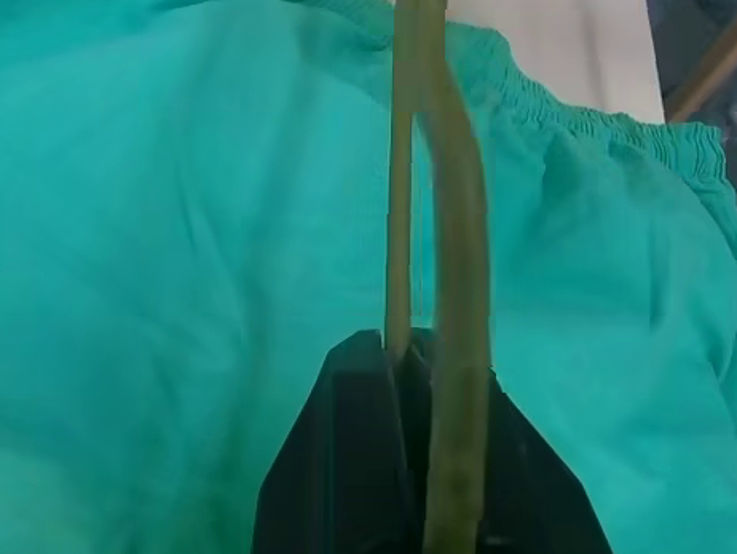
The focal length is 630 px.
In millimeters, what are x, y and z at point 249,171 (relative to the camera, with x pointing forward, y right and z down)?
(180, -34, -30)

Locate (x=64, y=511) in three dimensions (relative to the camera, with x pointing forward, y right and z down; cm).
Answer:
(13.4, -6.7, 5.2)

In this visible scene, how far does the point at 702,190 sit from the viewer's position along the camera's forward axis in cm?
26.2

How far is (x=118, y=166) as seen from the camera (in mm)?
176

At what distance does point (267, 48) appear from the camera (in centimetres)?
20.3

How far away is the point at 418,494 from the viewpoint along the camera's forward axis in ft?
0.21

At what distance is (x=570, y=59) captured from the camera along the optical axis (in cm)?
31.2

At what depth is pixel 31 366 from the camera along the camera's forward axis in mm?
147

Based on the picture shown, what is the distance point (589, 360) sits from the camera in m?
0.19

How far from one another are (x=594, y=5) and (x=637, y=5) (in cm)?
3.3

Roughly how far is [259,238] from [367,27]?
0.379 feet

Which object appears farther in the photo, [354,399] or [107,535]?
[107,535]

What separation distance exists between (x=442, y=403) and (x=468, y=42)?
0.21 meters

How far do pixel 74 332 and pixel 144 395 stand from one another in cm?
2.4

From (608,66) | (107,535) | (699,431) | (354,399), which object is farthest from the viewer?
(608,66)

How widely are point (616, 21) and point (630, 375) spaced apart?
237mm

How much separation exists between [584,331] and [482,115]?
8.8 cm

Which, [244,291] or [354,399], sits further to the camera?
[244,291]

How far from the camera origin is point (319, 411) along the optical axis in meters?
0.07

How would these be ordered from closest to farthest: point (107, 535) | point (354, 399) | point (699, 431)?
1. point (354, 399)
2. point (107, 535)
3. point (699, 431)

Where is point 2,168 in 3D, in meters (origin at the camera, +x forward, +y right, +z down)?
(0.169, -0.101, -0.030)

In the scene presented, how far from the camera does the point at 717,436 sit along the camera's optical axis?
0.613 feet

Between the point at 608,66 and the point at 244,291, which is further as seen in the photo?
the point at 608,66
